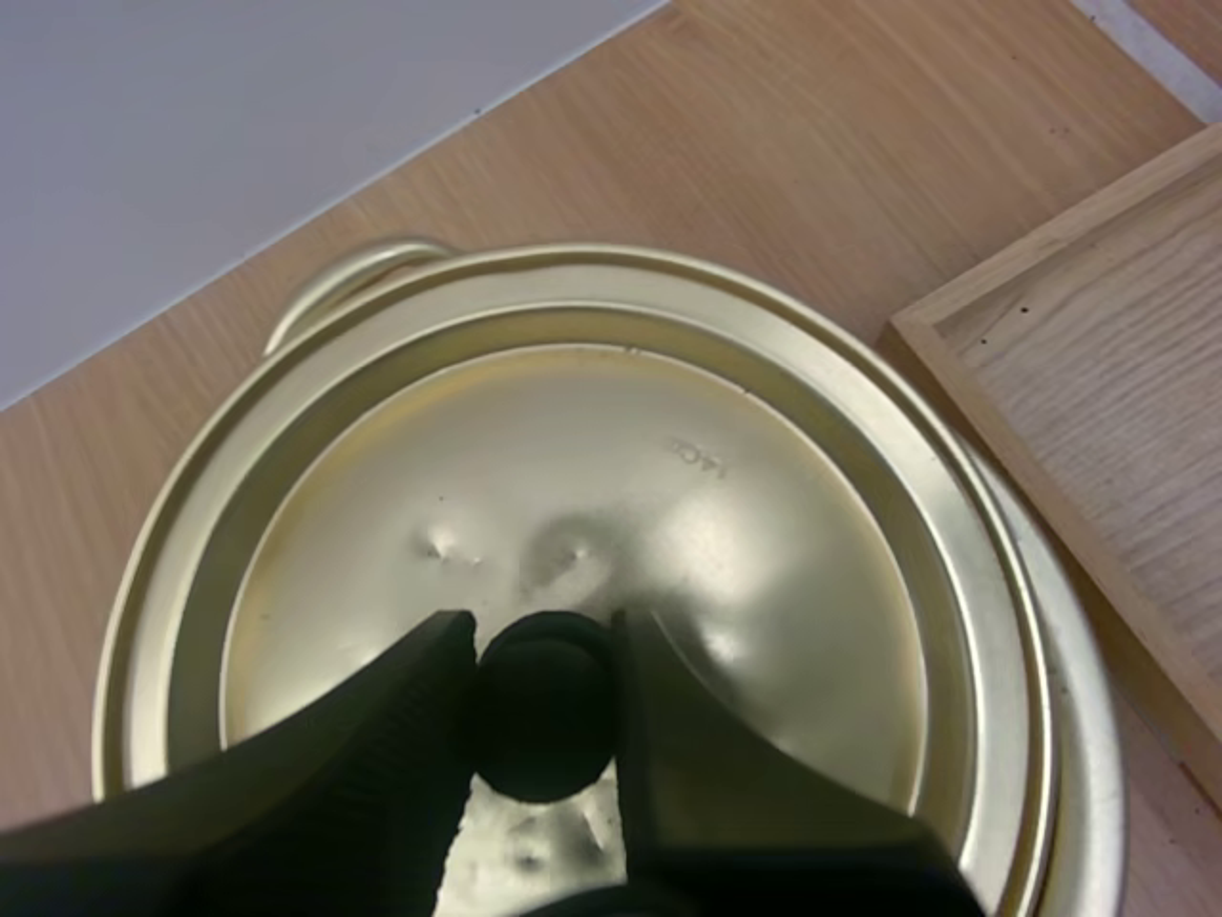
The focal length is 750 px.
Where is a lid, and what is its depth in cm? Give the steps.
Position in the image: (596, 430)
Edges: (164, 494), (1031, 608)
Apparent span = √((1031 − 164)² + (608 − 494)²) = 874 px
Physical span ≈ 16.2 cm
Depth = focal length × physical span / apparent span = 750 × 16.2 / 874 = 13.9 cm
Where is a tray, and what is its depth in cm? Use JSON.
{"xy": [1072, 352], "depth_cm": 20.4}
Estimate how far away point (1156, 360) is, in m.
0.20
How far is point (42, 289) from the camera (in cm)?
26.6
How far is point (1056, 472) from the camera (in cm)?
19.7
